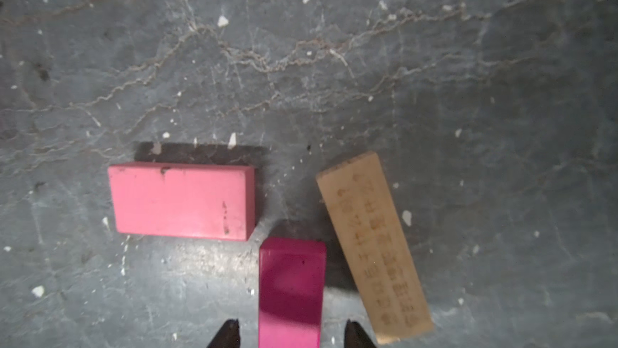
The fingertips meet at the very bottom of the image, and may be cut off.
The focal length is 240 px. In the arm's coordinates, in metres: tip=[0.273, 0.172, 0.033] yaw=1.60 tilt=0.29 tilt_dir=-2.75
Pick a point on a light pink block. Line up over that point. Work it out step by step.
Light pink block: pixel (175, 200)
Spot straight below the gripper: (298, 319)
Gap right in the image ≈ -0.052 m
Gap up in the image ≈ 0.046 m
Image right, in the arm's axes = (cos(yaw), sin(yaw)) = (cos(1.60), sin(1.60)) = (-0.029, 1.000)
Image up, in the arm's axes = (-sin(yaw), cos(yaw)) = (-1.000, -0.029)
Move = gap right × image right + gap up × image up = -0.052 × (-0.029, 1.000) + 0.046 × (-1.000, -0.029) = (-0.044, -0.053) m
Target = tip + move = (0.273, 0.172) + (-0.044, -0.053) = (0.229, 0.119) m
Length of the move = √((-0.044)² + (-0.053)²) = 0.069 m
Lined up before the move (within 0.02 m)? 0.069 ≥ 0.02, so no
